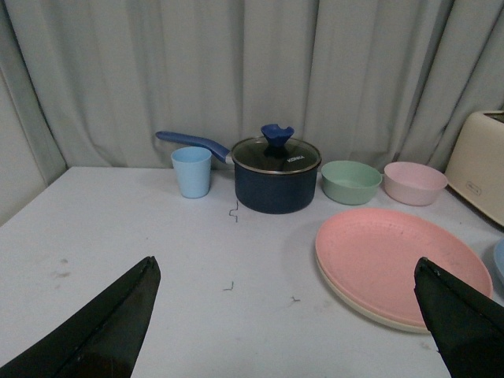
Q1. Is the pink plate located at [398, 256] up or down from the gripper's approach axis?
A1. Down

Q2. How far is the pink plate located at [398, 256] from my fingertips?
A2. About 17in

